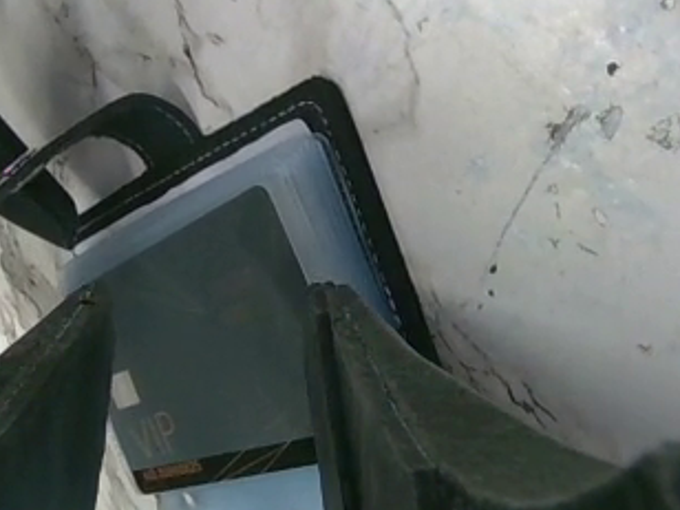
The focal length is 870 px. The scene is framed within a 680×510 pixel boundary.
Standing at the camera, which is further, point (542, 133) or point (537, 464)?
point (542, 133)

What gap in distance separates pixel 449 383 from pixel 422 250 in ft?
0.20

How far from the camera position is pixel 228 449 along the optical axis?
7.48 inches

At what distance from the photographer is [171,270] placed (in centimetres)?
18.7

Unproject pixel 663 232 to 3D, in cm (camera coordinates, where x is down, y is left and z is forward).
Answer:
(-0.3, -4.7, 13.3)

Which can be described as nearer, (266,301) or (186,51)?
(266,301)

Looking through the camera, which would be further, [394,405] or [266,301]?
[266,301]

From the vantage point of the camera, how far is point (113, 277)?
20.2 centimetres

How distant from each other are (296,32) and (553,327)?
0.243ft

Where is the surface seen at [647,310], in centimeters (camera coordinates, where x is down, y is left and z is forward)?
(0.8, -4.6, 13.8)

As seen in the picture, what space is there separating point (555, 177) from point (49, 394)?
0.09 m

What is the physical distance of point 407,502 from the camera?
72mm

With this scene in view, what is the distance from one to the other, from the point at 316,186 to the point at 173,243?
0.04 metres

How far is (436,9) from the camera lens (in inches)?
5.86

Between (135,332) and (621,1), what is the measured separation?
0.13 m

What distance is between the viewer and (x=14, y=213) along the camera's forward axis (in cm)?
19.6

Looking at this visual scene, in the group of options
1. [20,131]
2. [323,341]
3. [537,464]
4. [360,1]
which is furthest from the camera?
[20,131]

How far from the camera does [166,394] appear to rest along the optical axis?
0.20 metres

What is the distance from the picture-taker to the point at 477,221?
0.502 feet

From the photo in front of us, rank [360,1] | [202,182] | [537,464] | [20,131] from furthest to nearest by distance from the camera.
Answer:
[20,131] > [202,182] > [360,1] > [537,464]

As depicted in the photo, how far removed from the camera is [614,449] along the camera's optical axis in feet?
0.48

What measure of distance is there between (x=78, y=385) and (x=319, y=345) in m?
0.04

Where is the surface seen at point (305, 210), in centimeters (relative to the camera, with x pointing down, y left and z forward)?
(-0.8, 0.7, 16.0)
